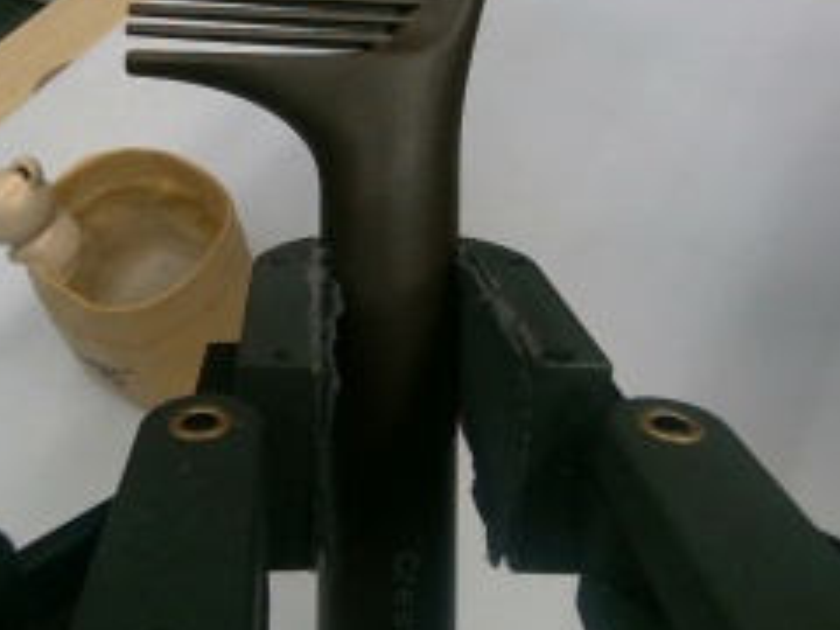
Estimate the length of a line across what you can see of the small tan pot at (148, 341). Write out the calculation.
Real size ≈ 7.6 cm
Edge pixels: (73, 348), (213, 177)
Apparent size = sqrt((213 - 73)^2 + (348 - 177)^2) = 221 px
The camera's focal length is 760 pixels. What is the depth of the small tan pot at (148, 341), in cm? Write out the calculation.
Depth = focal length * real size / apparent size = 760 * 7.6 / 221 = 26.1 cm
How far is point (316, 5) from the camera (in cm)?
9.1
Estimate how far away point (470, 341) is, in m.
0.089
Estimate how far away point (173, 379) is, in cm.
27.0
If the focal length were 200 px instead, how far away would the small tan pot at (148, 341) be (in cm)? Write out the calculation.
Depth = focal length * real size / apparent size = 200 * 7.6 / 221 = 6.9 cm
